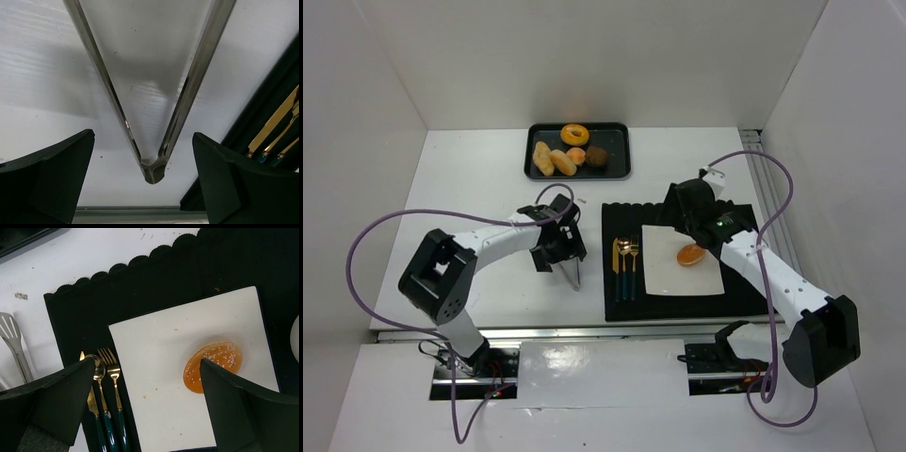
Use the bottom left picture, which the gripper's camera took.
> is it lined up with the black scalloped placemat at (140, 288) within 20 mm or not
No
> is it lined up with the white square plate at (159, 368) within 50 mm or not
No
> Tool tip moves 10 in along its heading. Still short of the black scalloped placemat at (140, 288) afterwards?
No
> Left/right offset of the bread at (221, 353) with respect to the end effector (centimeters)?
8.7 cm to the right
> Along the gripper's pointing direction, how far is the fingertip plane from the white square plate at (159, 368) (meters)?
0.064 m
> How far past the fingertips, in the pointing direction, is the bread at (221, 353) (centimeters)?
4.9 cm
